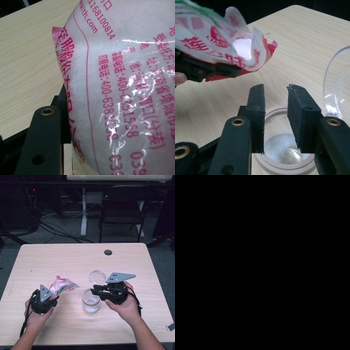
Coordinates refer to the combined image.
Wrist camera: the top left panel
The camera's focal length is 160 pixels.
### From this vantage point, how far off is the spot at pixel [123, 144]?
6.1 centimetres

### What's the camera depth reading for the bag at [165, 84]?
6.7 centimetres

### Would you say the spot at pixel [170, 29] sits under 17 centimetres away from the camera? Write 1 for yes and 0 for no.
1

### What's the camera depth reading for the spot at pixel [6, 25]?
37.0 centimetres

### distance the bag at [165, 84] and the spot at pixel [6, 25]
40.1 centimetres

### What distance is the spot at pixel [48, 75] from the camera at?
24.1 centimetres

